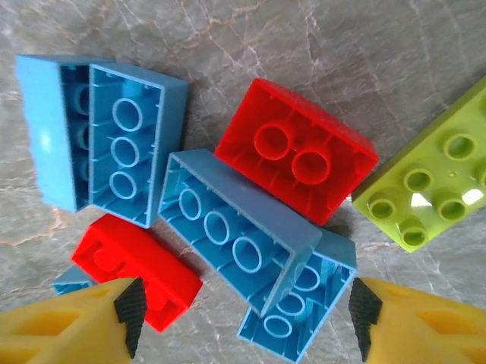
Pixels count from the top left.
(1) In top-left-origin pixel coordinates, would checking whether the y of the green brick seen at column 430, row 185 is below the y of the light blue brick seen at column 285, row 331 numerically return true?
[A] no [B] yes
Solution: B
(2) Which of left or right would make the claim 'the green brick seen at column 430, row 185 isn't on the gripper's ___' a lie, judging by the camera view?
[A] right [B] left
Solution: A
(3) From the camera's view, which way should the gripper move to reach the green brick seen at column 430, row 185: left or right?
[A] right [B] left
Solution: A
